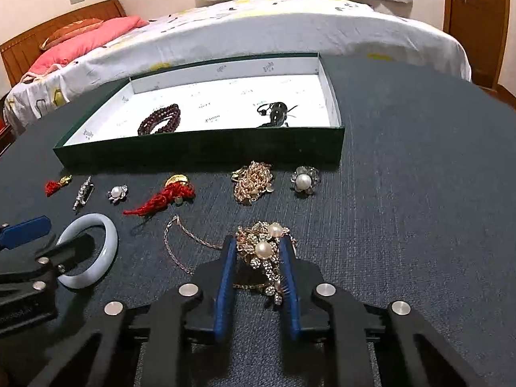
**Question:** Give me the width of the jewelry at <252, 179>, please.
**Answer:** approximately 3.2 cm

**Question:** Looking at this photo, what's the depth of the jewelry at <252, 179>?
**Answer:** approximately 18.5 cm

